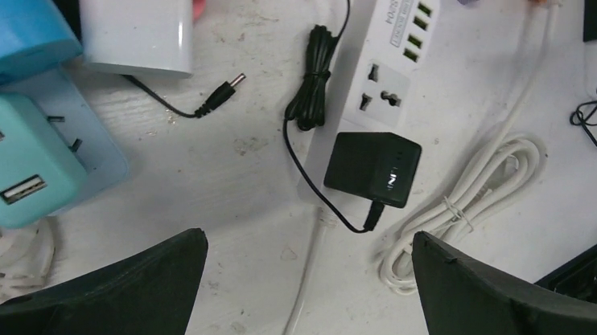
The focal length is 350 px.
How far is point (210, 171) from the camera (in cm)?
21.0
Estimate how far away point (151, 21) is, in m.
0.140
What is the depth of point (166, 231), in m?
0.205
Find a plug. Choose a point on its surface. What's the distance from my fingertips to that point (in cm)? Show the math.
Where the fingertips would meet: at (307, 236), depth ≈ 14.9 cm
Plug: at (375, 157), depth ≈ 17.3 cm
Forward = object depth − fingertip depth = 17.3 − 14.9 = 2.4 cm
Right of the fingertips ≈ 3.3 cm
Down from the fingertips ≈ -3.7 cm
Straight-line distance = √(forward² + right² + down²) = √(2.4² + 3.3² + (-3.7)²) = 5.5 cm
